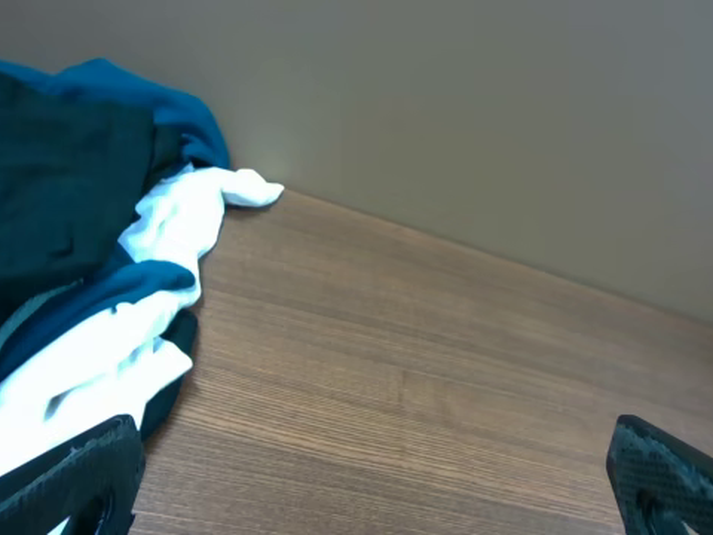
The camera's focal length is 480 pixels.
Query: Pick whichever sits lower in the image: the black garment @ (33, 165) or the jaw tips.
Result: The jaw tips are lower in the image.
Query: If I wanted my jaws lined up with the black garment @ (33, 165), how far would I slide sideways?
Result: My estimate is 9.9 in left.
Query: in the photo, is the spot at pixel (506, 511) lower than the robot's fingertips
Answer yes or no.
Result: Yes.
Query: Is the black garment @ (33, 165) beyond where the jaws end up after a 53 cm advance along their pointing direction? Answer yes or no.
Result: No
